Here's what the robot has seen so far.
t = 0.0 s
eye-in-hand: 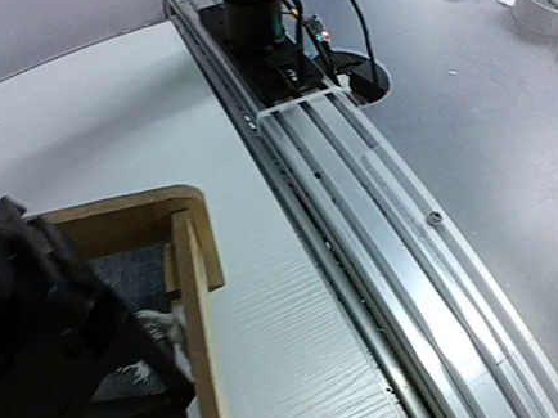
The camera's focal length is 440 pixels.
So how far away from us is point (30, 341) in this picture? 10.9 centimetres
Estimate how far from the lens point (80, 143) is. 40.6 centimetres
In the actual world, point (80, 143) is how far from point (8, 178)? 8.3 centimetres
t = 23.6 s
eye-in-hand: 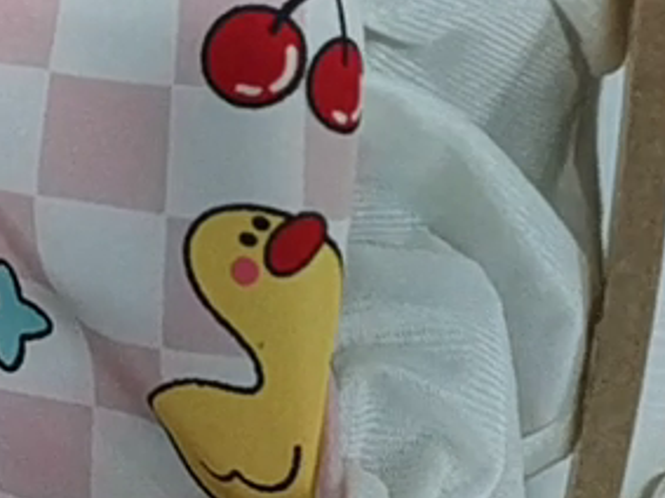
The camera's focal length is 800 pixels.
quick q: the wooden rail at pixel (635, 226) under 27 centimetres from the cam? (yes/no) yes
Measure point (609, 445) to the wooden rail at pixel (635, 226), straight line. 3.9 centimetres
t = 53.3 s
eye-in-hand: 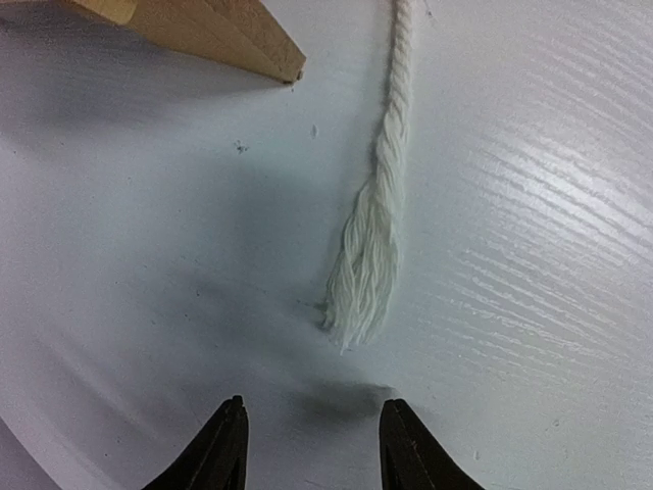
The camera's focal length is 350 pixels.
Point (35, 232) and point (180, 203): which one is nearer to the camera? point (180, 203)
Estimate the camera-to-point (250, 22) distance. 6.7 centimetres
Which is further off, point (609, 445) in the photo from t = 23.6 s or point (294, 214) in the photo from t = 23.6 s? point (609, 445) in the photo from t = 23.6 s
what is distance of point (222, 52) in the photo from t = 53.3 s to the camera 9.2 centimetres
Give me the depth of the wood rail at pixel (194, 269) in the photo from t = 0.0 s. 21.9 centimetres
